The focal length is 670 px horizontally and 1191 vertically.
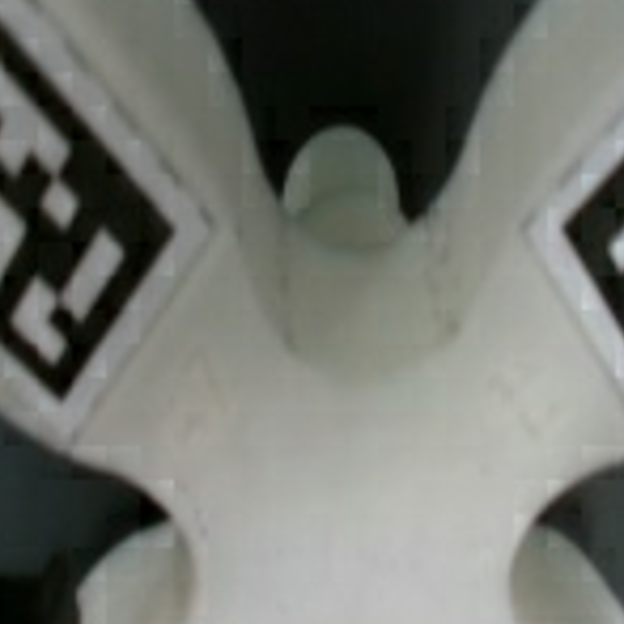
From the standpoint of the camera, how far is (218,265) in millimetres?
63

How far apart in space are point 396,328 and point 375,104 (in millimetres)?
43

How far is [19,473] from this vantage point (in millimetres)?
124

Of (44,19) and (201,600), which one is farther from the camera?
(201,600)

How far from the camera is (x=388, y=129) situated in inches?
4.31

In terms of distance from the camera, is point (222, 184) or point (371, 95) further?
point (371, 95)

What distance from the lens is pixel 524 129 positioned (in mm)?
62

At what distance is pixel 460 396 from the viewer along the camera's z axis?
70mm

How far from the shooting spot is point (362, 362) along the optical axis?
70 mm

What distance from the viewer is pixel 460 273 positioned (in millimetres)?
68

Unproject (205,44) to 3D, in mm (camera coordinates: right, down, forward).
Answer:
(-10, -15, 64)

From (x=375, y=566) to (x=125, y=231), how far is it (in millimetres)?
39

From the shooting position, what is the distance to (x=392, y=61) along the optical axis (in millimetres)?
108

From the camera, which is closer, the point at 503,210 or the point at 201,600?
the point at 503,210

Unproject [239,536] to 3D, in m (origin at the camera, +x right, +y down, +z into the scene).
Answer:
(-0.008, 0.015, 0.079)

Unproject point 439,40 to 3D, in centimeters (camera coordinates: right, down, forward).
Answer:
(2.1, -2.5, 10.8)

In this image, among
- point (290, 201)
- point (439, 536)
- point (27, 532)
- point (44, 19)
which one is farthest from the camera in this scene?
point (27, 532)

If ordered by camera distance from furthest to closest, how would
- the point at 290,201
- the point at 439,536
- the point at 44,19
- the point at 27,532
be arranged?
1. the point at 27,532
2. the point at 290,201
3. the point at 439,536
4. the point at 44,19

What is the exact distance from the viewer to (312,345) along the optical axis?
0.228 ft

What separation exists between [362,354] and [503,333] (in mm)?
14

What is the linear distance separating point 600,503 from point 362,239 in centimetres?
6.8
